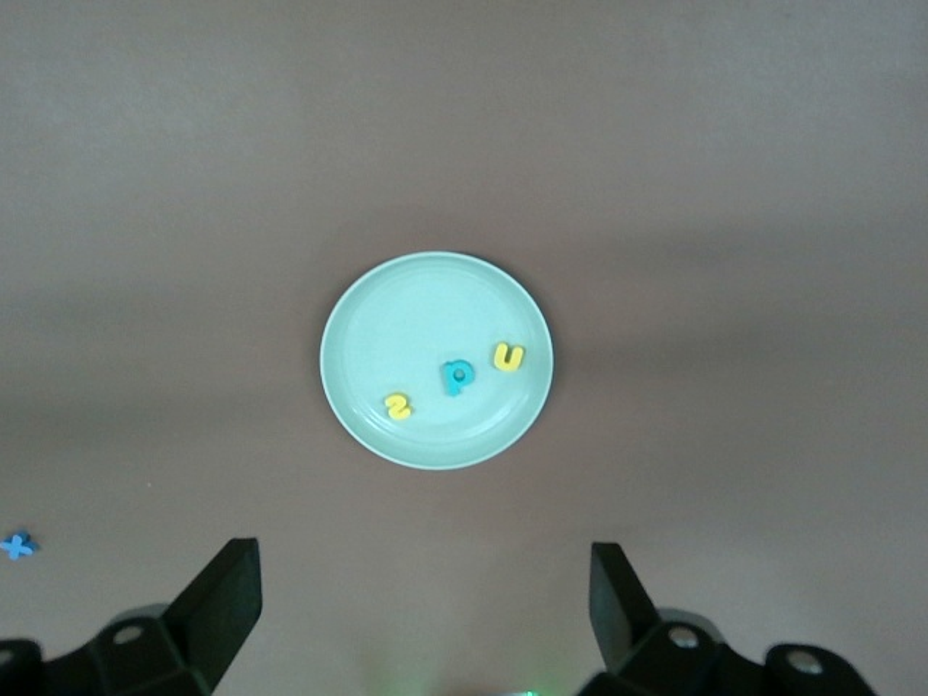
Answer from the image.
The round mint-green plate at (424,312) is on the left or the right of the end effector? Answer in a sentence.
From the hand's current position, the round mint-green plate is to the left.
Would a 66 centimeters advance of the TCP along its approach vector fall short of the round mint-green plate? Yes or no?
no
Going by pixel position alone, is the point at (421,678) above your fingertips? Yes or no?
No.
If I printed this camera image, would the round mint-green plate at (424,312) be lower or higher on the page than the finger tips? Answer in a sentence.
The round mint-green plate at (424,312) is higher in the camera image.
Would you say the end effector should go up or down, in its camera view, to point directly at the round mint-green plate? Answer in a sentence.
For the fingers to point right at the round mint-green plate, the wrist-cam view says move up.
